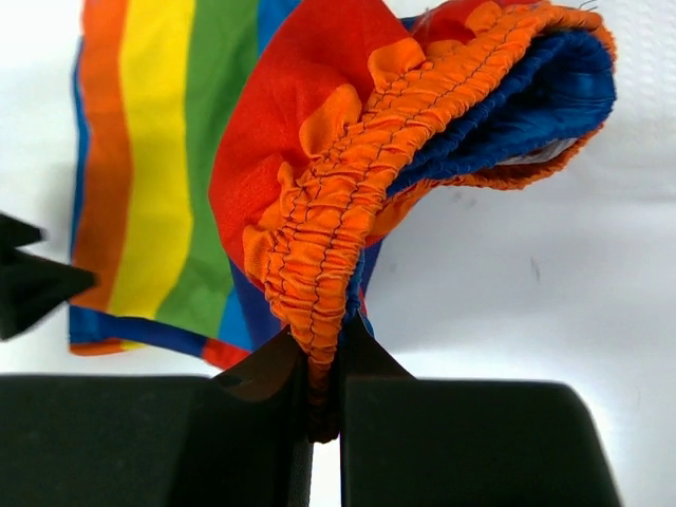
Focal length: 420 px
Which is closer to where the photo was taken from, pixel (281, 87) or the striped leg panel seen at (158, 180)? pixel (281, 87)
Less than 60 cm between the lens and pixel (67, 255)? yes
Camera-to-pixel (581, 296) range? approximately 34.1 cm
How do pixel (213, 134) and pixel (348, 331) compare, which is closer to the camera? pixel (348, 331)
